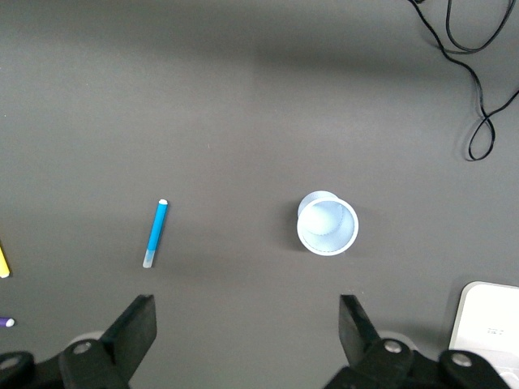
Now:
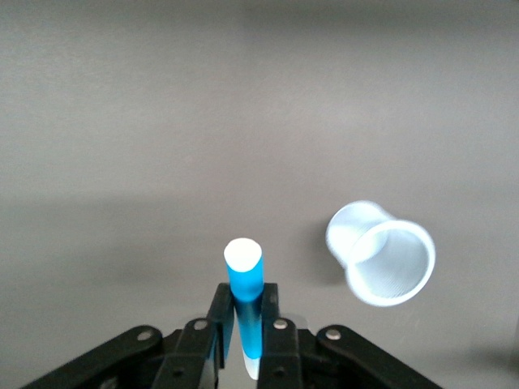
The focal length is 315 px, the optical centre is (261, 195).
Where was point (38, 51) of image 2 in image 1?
[127, 68]
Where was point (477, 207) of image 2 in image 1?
[414, 208]
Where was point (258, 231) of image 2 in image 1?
[248, 202]
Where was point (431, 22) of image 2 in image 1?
[384, 71]
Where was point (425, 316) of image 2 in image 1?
[369, 289]
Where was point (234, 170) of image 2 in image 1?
[237, 157]
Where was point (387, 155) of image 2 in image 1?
[346, 159]
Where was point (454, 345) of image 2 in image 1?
[392, 318]
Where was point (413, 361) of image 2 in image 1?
hidden
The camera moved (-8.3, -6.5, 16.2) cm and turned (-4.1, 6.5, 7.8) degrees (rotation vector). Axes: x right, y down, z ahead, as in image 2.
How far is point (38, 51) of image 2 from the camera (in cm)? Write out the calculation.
Match in image 1: (127, 68)
Lens distortion: small
Without the rotation = (127, 68) rotated by (4.1, -6.5, -7.8) degrees = (58, 56)
Shift in x = 58 - 38 = 20 px
Pixels from centre = 58 - 261 = -203 px
Depth = (focal length × move right - pixels from centre × move ahead) / shift = (315 × (-8.3) - (-203) × 16.2) / 20 = (-2614.5 - (-3288.6)) / 20 = 674.1 / 20 = 33.7 cm
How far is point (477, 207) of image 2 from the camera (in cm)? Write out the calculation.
Match in image 1: (414, 208)
Lens distortion: small
Without the rotation = (414, 208) rotated by (4.1, -6.5, -7.8) degrees = (371, 168)
Shift in x = 371 - 477 = -106 px
Pixels from centre = 371 - 261 = 110 px
Depth = (focal length × move right - pixels from centre × move ahead) / shift = (315 × (-8.3) - 110 × 16.2) / (-106) = (-2614.5 - 1782) / (-106) = -4396.5 / (-106) = 41.5 cm
